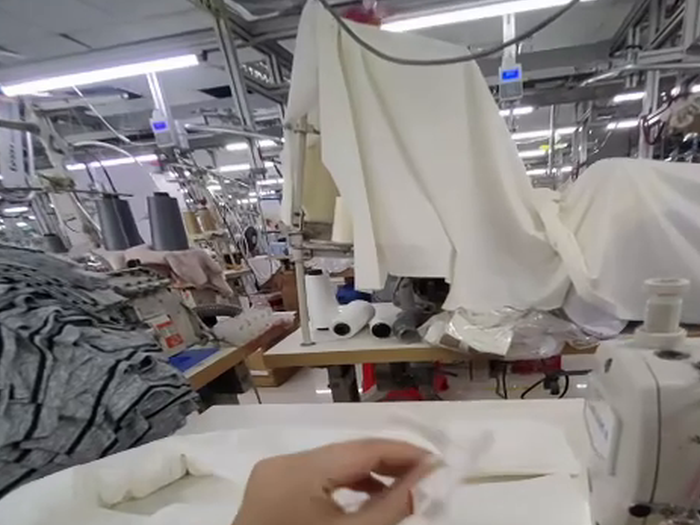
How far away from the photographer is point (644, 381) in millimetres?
150

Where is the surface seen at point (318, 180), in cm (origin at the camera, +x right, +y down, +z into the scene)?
(-5.1, -18.5, 95.9)

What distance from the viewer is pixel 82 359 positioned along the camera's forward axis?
55.2cm

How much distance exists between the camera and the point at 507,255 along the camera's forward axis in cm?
86.8

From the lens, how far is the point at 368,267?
2.792 feet

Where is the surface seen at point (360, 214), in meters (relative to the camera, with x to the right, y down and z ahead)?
(0.022, -0.100, 0.852)

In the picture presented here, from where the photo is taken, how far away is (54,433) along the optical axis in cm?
50.7

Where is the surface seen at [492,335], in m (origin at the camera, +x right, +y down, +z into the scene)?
(0.243, 0.159, 0.776)

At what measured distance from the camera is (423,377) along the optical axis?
98.1cm

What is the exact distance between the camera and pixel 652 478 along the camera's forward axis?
5.59 inches

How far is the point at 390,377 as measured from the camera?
110.7 cm

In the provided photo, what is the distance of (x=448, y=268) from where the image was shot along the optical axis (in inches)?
33.92
